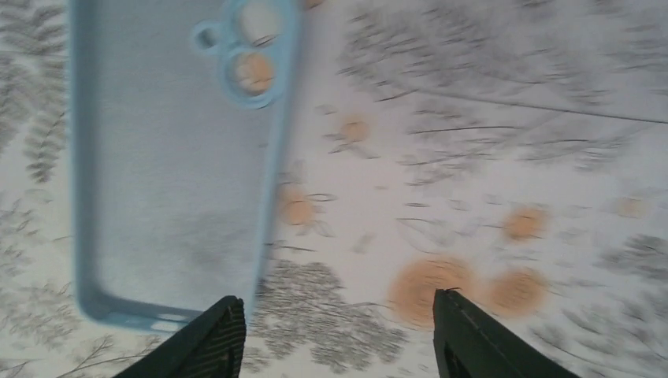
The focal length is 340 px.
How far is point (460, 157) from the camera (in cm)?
14.3
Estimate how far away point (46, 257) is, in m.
0.151
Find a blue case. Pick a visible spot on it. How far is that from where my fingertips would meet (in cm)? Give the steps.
Where the fingertips would meet: pixel (342, 312), depth ≈ 9.5 cm
Blue case: pixel (179, 137), depth ≈ 13.5 cm
Ahead = object depth − fingertip depth = 13.5 − 9.5 = 4.0 cm
Right of the fingertips ≈ -6.4 cm
Down from the fingertips ≈ -5.6 cm
Distance = √(ahead² + right² + down²) = √(4.0² + (-6.4)² + (-5.6)²) = 9.4 cm
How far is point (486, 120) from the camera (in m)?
0.138
